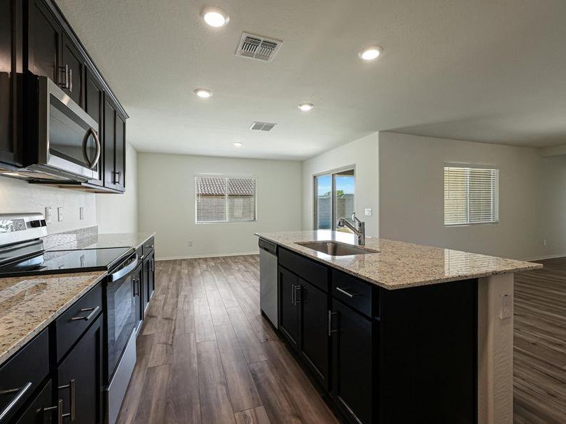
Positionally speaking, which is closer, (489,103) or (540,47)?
(540,47)

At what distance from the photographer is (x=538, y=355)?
220 cm

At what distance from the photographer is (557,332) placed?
2.57 m

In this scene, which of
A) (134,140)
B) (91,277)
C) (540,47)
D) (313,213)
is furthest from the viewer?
(313,213)

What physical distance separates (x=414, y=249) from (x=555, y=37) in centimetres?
189

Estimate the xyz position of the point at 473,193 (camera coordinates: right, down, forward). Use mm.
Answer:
(3747, -369, 5386)

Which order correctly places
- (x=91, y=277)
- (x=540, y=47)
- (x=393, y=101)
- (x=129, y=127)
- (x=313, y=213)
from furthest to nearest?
(x=313, y=213) → (x=129, y=127) → (x=393, y=101) → (x=540, y=47) → (x=91, y=277)

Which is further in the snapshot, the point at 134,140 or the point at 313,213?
the point at 313,213

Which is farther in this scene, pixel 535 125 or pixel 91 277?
pixel 535 125

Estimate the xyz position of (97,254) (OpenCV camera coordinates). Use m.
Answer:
(-1.26, 0.29, 1.84)

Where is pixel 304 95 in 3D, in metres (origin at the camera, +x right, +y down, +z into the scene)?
(0.24, -1.29, 3.00)

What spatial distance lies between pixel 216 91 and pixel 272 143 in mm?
2454

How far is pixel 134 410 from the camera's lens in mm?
1637

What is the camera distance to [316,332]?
1821 mm

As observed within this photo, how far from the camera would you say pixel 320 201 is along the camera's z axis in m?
6.65

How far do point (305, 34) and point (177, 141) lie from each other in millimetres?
3763

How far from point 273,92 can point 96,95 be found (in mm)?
1642

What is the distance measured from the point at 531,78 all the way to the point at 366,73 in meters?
1.69

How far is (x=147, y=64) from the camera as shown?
232cm

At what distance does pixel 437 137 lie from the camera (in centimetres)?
490

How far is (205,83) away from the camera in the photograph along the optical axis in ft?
8.83

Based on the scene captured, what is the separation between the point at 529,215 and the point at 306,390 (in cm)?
666

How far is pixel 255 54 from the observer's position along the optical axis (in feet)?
7.13
